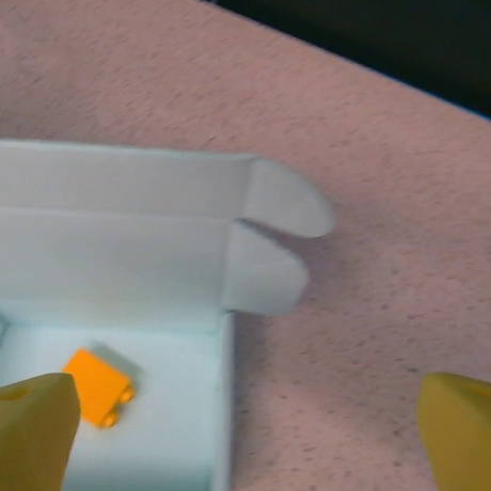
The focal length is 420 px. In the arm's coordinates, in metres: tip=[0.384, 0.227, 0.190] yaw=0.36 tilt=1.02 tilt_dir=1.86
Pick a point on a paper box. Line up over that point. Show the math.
Paper box: pixel (122, 251)
Spot straight below the gripper: (218, 451)
Error right in the image ≈ -0.048 m
Error up in the image ≈ 0.075 m
Image right, in the arm's axes = (cos(yaw), sin(yaw)) = (cos(0.36), sin(0.36)) = (0.936, 0.352)
Image up, in the arm's axes = (-sin(yaw), cos(yaw)) = (-0.352, 0.936)
Move = error right · image right + error up · image up = -0.048 · (0.936, 0.352) + 0.075 · (-0.352, 0.936) = (-0.071, 0.053) m
Goal = tip + move = (0.384, 0.227) + (-0.071, 0.053) = (0.313, 0.280) m
Length of the move = √((-0.071)² + 0.053²) = 0.089 m
Already lined up (within 0.02 m)? 0.089 ≥ 0.02, so no
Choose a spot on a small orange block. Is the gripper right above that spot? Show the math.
Small orange block: pixel (105, 389)
Spot straight below the gripper: (218, 451)
Error right in the image ≈ -0.066 m
Error up in the image ≈ 0.034 m
Image right, in the arm's axes = (cos(yaw), sin(yaw)) = (cos(0.36), sin(0.36)) = (0.936, 0.352)
Image up, in the arm's axes = (-sin(yaw), cos(yaw)) = (-0.352, 0.936)
Move = error right · image right + error up · image up = -0.066 · (0.936, 0.352) + 0.034 · (-0.352, 0.936) = (-0.074, 0.009) m
Goal = tip + move = (0.384, 0.227) + (-0.074, 0.009) = (0.310, 0.236) m
Length of the move = √((-0.074)² + 0.009²) = 0.075 m
Lined up (within 0.02 m)? 0.075 ≥ 0.02, so no
